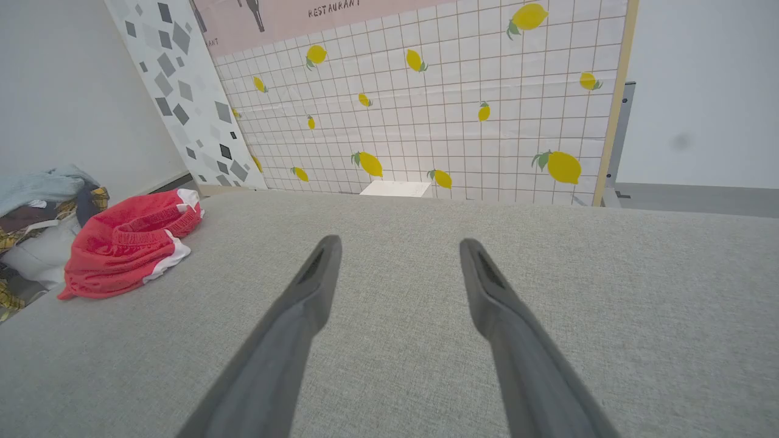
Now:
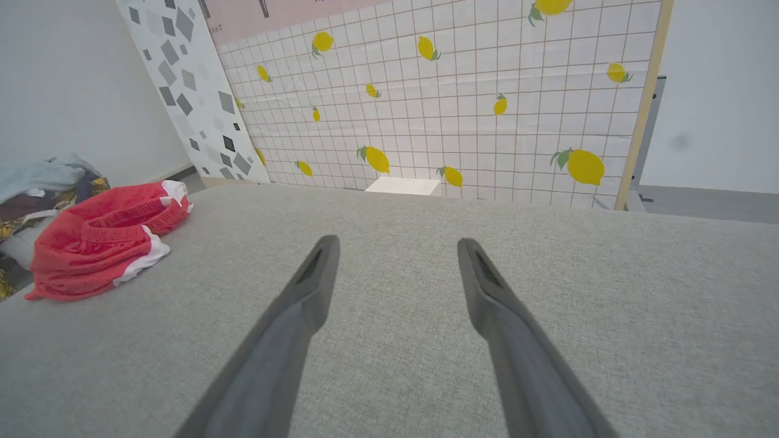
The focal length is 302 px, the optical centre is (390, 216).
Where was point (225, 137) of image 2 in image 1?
[222, 146]
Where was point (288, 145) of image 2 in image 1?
[284, 152]
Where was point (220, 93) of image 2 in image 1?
[217, 104]
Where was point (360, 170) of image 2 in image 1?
[354, 174]
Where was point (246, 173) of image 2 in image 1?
[242, 179]
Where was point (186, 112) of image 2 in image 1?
[182, 121]
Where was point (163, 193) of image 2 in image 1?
[178, 201]
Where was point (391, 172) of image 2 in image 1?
[384, 176]
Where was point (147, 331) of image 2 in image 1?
[181, 319]
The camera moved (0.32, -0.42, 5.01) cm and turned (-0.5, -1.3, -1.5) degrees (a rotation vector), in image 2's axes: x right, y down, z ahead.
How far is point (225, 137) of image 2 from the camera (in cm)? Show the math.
Match in image 1: (222, 146)
Lens distortion: small
With the camera's turn undone = (222, 146) rotated by (0.5, 1.3, 1.5) degrees = (232, 140)
Disparity in x = 232 − 225 = 7 px, too small to triangulate
Estimated depth ≈ 128.1 cm
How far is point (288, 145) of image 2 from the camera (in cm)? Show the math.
Match in image 1: (284, 152)
Lens distortion: small
With the camera's turn undone = (284, 152) rotated by (0.5, 1.3, 1.5) degrees = (293, 147)
Disparity in x = 293 − 288 = 5 px, too small to triangulate
Estimated depth ≈ 113.7 cm
